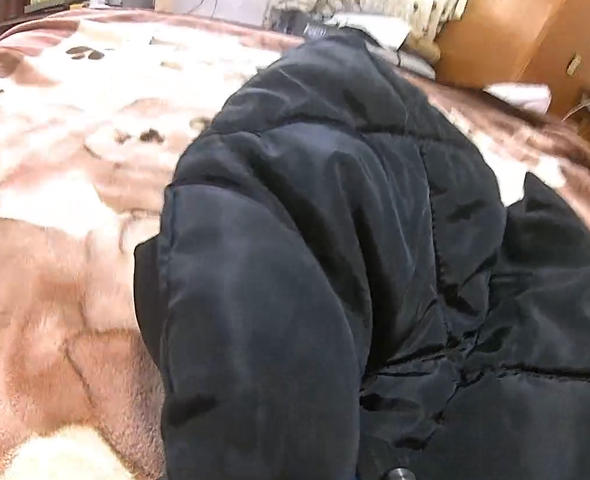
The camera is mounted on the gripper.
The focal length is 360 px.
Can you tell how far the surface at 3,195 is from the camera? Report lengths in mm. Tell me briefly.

I'd say 269 millimetres.

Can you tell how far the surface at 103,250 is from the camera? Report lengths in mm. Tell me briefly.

I'd say 275 millimetres.

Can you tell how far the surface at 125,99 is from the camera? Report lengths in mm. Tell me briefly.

I'd say 452 millimetres.

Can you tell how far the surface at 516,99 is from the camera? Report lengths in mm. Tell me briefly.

I'd say 1008 millimetres.

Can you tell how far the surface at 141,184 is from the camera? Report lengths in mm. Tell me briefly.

I'd say 345 millimetres.

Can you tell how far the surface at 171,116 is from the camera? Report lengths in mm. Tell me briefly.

I'd say 447 millimetres.

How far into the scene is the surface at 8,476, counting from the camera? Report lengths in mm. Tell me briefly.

The camera is 127 millimetres from the surface at 8,476.

